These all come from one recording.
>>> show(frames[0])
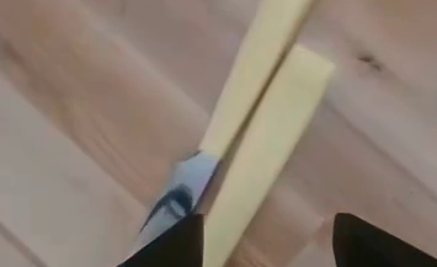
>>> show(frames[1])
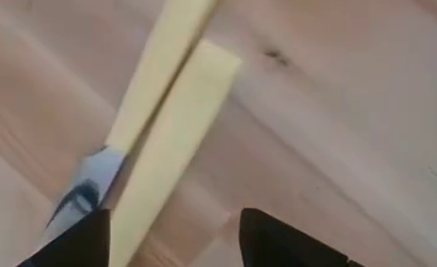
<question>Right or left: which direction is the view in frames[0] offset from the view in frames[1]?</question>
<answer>left</answer>
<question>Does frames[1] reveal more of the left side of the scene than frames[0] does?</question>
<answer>no</answer>
